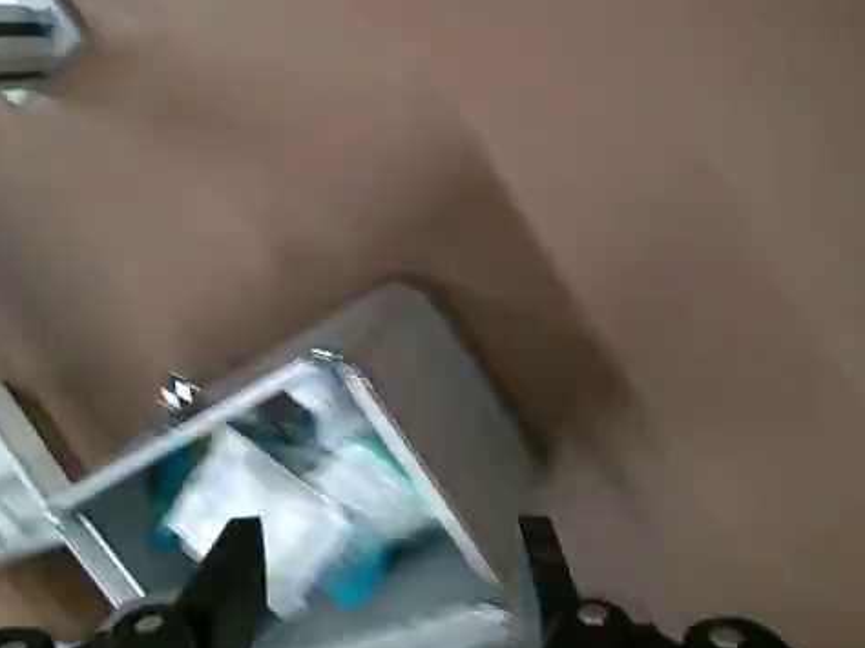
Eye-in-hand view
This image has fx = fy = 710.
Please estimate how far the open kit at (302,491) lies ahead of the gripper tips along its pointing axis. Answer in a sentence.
The forward offset of the open kit at (302,491) from the gripper's fingertips along the gripper's pointing direction is 25.9 cm.

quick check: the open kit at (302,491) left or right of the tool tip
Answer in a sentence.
For alignment with the open kit at (302,491), the direction of travel is left.

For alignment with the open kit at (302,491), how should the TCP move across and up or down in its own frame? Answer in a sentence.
Aligning the claw with the open kit at (302,491) in the gripper's frame takes 7.1 cm left and 9.6 cm down.

